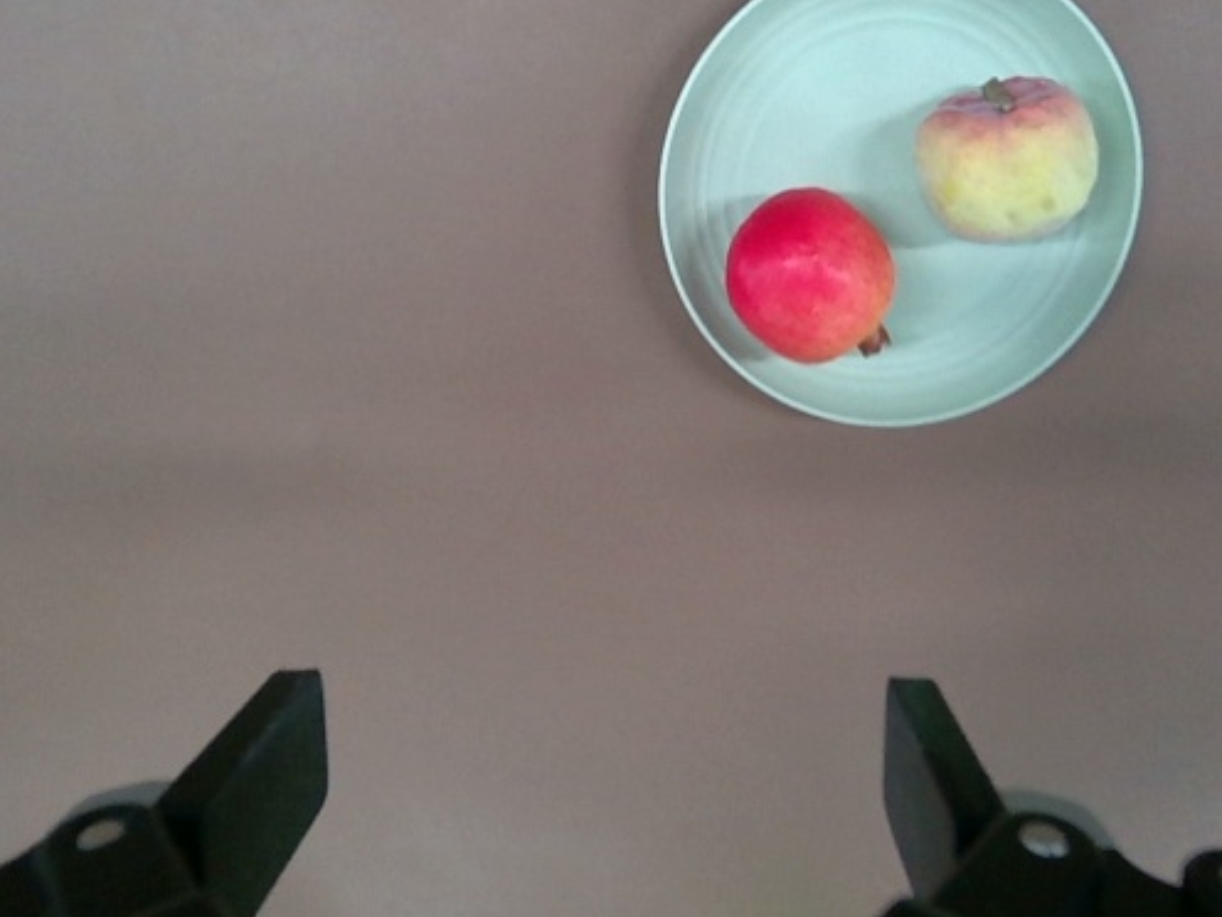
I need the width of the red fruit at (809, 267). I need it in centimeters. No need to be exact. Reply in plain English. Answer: Edge to edge, the red fruit at (809, 267) spans 7 cm.
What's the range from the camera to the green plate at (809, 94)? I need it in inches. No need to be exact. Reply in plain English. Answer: In this image, the depth of the green plate at (809, 94) is roughly 18 in.
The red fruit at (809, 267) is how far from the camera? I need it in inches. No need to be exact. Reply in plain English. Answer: The range from the camera to the red fruit at (809, 267) is 16 in.
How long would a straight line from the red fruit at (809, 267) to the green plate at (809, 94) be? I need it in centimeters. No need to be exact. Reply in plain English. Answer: A string stretched from the red fruit at (809, 267) to the green plate at (809, 94) would measure 10 cm.
